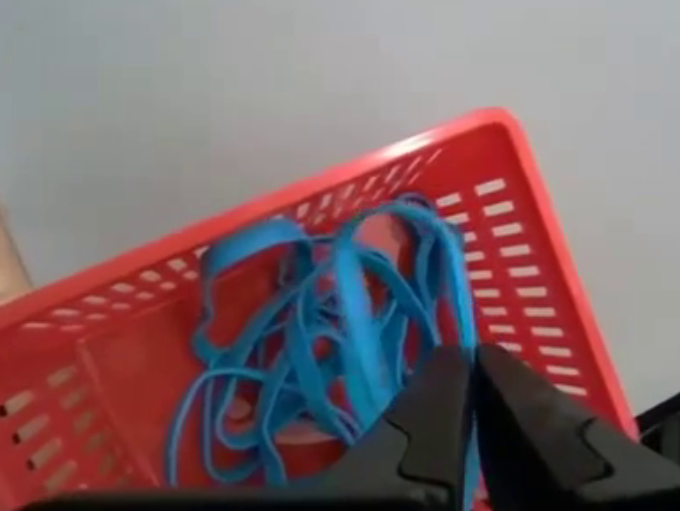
How far forward, along the gripper's axis, is the red basket at [551, 296] from the tips of the jaws? [centimetres] Use a full sentence.
Only counting the approach direction, the red basket at [551, 296] is forward of the fingertip plane by 6.1 centimeters.
Which direction and how far sideways to align the fingertips with the red basket at [551, 296]? [centimetres] Use a full sentence.
The arm's lateral step to align the jaws with the red basket at [551, 296] is 3.0 centimeters to the right.
